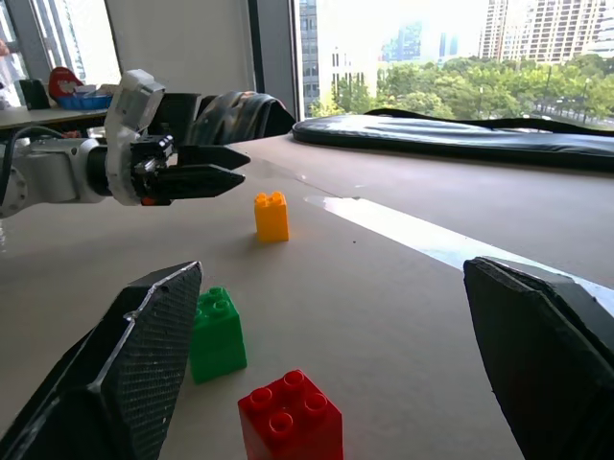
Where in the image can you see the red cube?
<290, 418>
